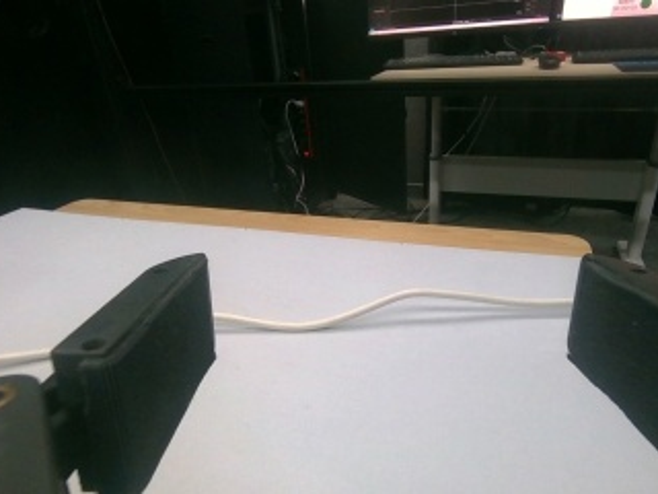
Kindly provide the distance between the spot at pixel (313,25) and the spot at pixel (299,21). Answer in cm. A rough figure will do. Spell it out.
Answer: seven centimetres
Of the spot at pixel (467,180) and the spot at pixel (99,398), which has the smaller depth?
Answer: the spot at pixel (99,398)
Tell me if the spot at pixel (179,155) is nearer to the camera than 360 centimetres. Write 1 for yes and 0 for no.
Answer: 1
